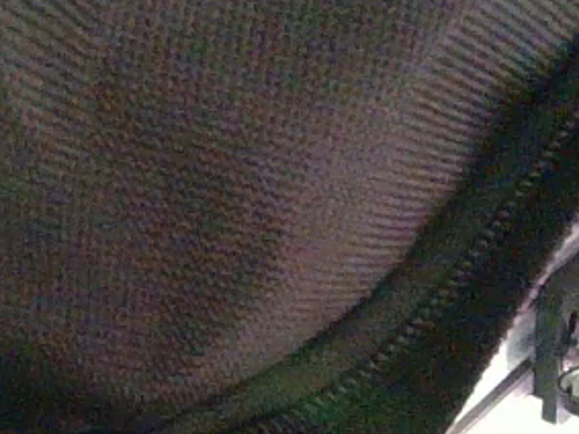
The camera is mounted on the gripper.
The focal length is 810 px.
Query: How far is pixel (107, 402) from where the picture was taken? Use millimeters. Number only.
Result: 100
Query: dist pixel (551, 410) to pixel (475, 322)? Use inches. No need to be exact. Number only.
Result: 9
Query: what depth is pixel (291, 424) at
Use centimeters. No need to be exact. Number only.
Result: 12
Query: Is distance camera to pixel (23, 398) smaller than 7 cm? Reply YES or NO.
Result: NO.
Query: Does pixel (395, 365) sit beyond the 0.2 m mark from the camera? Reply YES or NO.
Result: NO.
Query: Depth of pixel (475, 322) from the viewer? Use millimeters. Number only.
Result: 129
